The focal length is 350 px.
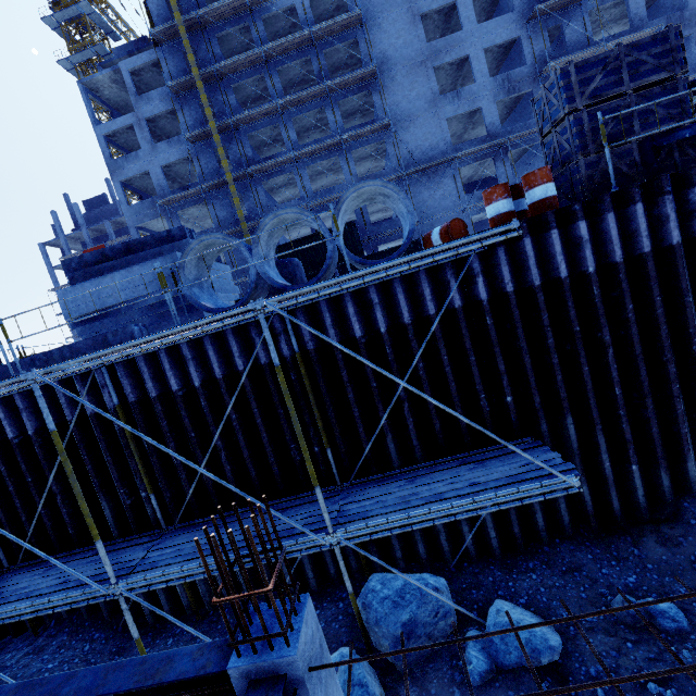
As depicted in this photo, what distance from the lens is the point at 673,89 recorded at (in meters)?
6.83

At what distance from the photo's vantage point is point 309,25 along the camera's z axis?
26.2 m

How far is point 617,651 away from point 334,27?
121 ft

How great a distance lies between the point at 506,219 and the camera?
7.30 m

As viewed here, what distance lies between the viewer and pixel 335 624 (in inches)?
264

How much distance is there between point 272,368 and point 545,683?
655 cm

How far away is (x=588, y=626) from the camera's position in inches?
223

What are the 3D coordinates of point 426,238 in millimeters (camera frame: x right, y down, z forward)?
(1837, -2547, 8109)

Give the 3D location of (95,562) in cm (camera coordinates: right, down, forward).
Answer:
(-518, 440, 713)

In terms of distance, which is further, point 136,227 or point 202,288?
point 136,227

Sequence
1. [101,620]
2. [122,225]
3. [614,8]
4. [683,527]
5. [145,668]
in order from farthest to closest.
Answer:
[122,225] > [614,8] > [101,620] > [683,527] > [145,668]

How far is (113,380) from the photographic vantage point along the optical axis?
24.5ft

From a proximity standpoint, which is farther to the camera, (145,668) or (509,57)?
(509,57)

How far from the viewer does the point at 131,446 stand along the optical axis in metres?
7.36

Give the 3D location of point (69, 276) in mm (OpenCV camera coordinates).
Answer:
(-8798, -2247, 10977)

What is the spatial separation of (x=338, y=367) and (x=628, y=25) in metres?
45.2

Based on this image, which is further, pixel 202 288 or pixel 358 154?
pixel 358 154

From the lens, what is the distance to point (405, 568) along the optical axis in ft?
24.4

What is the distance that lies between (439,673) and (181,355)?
7188 millimetres

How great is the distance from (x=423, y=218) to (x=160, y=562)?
28.9 meters

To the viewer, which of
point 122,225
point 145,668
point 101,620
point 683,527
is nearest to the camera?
point 145,668

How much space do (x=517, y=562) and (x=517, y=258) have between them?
613 centimetres

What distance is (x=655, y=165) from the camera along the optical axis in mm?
6973
